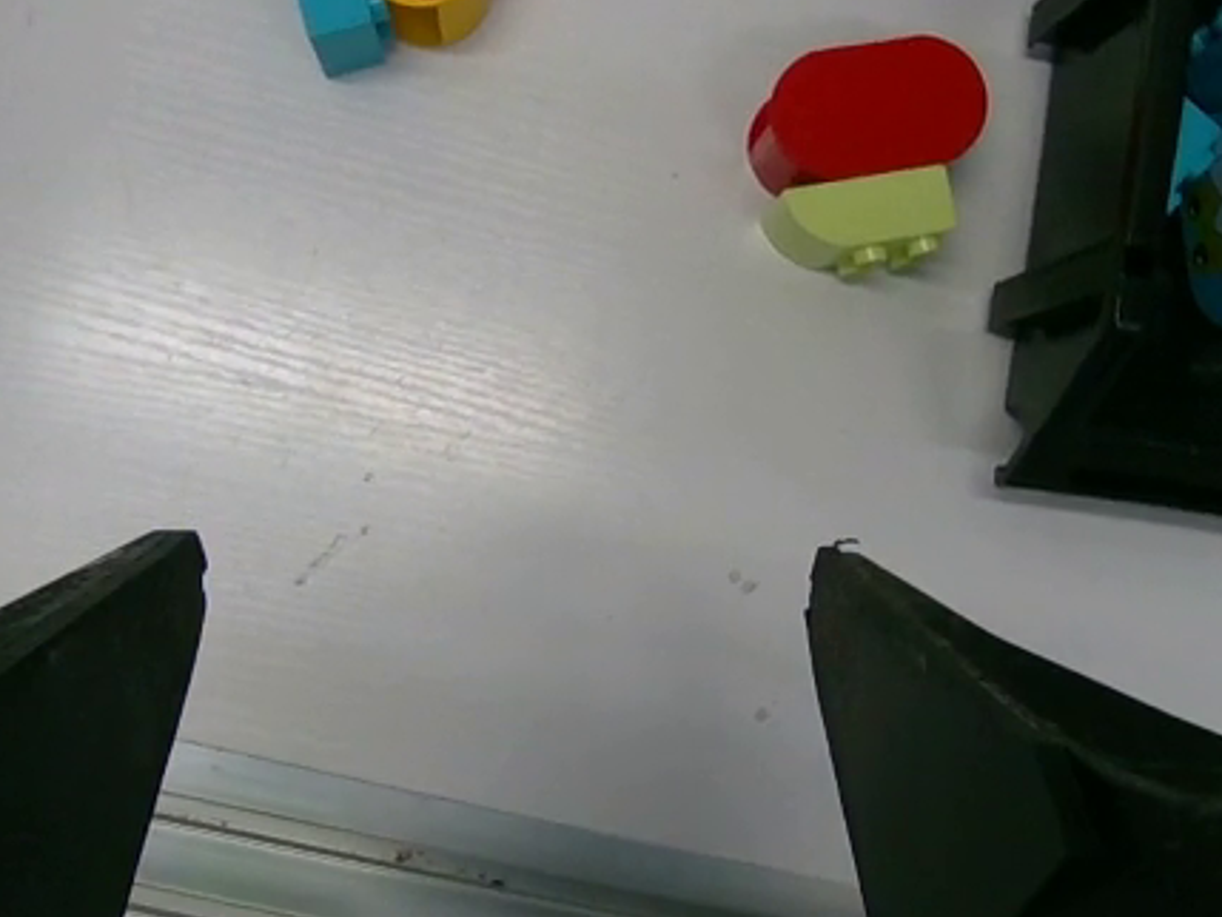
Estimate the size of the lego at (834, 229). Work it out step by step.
True size ≈ 5.1 cm
Opposite edges: (771, 239), (951, 212)
Size in the image = √((951 − 771)² + (239 − 212)²) = 182 px
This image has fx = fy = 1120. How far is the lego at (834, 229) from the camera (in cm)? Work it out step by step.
Distance from the camera = focal length × true size / size in the image = 1120 × 5.1 / 182 = 31.4 cm
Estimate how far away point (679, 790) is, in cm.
33.7
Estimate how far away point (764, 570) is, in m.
0.340
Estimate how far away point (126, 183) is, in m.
0.341
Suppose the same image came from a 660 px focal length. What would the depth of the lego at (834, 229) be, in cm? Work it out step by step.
Distance from the camera = focal length × true size / size in the image = 660 × 5.1 / 182 = 18.5 cm
